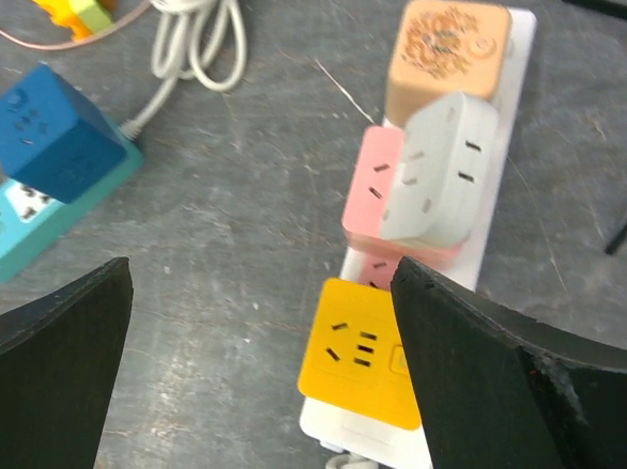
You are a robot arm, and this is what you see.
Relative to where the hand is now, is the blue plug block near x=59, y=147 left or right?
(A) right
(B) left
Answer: B
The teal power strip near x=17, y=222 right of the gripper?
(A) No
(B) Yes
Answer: A
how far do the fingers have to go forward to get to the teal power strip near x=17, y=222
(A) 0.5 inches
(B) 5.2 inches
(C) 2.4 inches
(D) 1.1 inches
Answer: B
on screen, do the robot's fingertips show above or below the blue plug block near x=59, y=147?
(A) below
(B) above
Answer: A
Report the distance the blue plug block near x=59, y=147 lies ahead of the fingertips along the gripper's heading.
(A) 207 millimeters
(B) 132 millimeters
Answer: B
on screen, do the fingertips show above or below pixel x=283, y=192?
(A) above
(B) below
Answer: B
